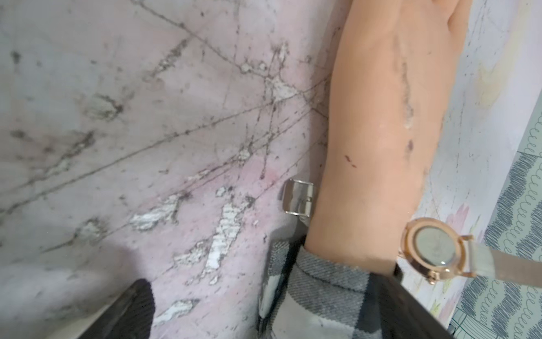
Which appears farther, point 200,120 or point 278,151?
point 278,151

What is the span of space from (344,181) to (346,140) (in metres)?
0.018

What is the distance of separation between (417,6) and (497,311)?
2.469ft

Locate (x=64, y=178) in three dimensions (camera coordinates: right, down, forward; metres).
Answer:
(-0.059, 0.002, 0.077)

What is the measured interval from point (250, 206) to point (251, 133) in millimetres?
33

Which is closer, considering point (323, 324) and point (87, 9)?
point (87, 9)

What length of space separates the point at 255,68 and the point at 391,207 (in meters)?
0.089

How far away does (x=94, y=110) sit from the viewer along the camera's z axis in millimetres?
76

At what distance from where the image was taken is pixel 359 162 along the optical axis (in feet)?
0.413

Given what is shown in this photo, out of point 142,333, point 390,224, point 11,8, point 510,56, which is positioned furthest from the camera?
point 510,56

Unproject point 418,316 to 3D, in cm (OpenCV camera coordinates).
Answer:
(4.0, 3.7, 7.9)

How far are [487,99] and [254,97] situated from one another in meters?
0.337

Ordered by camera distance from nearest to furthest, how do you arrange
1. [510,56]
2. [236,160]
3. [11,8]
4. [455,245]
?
[11,8]
[236,160]
[455,245]
[510,56]

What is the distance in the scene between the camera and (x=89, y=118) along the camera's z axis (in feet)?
0.248

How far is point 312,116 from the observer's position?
13.5 centimetres

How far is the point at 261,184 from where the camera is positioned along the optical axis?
5.04 inches

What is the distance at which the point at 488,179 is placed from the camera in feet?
1.480

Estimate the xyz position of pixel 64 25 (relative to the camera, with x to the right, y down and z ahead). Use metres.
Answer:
(-0.052, -0.034, 0.065)

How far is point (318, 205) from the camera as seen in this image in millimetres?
142

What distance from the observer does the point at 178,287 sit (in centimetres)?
11.7

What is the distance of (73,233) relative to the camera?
84 mm

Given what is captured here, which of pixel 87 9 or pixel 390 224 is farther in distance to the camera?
pixel 390 224

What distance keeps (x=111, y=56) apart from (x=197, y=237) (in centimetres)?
7.0
